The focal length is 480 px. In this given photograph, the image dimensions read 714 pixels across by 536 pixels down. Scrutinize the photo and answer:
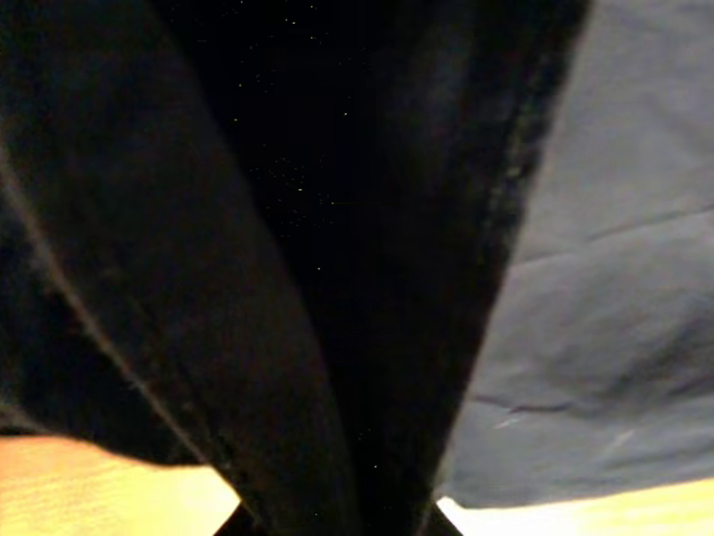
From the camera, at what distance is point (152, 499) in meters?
0.253

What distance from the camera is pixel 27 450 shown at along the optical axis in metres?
0.245

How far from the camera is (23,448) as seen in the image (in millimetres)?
244

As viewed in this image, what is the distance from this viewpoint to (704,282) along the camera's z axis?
0.252m

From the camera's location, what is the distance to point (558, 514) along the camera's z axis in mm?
271

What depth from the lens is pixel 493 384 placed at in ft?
0.803

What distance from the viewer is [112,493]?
0.823 ft

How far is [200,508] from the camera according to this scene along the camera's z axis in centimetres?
25.6

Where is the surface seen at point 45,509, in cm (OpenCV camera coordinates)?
(-16.6, 12.9, 24.9)

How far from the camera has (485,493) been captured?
0.818ft
